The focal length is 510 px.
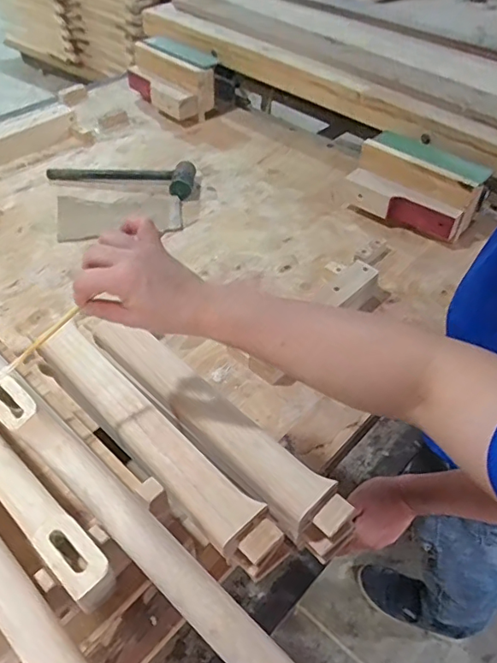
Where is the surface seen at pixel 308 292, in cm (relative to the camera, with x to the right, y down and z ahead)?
(11.0, -7.1, 94.1)

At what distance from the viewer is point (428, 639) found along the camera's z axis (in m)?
1.188

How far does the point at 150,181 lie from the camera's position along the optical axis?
3.779 feet

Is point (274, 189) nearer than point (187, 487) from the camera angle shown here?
No

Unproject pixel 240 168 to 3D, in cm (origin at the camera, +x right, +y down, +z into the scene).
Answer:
(-1.7, -37.6, 121.0)

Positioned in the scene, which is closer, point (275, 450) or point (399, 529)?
point (275, 450)

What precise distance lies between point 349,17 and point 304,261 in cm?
86.6

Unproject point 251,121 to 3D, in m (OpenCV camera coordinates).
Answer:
(0.010, -0.539, 1.357)

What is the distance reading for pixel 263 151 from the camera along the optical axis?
126.1 cm

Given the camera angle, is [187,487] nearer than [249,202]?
Yes

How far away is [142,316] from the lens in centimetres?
45.4

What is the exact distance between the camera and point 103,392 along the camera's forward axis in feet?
1.901

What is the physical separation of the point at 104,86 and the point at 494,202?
105.3cm

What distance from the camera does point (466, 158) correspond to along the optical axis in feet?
3.334

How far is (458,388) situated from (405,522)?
0.357 m

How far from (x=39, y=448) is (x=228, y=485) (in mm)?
177

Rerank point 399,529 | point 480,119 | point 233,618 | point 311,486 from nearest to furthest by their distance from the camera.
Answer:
point 233,618
point 311,486
point 399,529
point 480,119

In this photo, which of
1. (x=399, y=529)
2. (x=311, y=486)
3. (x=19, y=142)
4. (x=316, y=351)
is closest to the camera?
(x=316, y=351)

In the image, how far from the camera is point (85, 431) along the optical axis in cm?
53.8

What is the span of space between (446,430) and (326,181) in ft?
3.018

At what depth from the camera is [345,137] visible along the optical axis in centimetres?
154.0

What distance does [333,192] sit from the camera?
1.124 m

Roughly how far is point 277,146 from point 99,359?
871 millimetres
